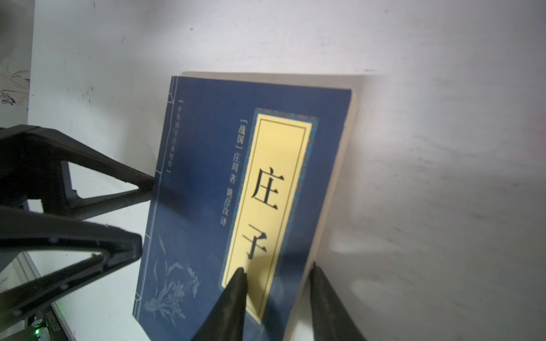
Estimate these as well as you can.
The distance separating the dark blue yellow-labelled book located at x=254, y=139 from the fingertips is 2.6 inches.
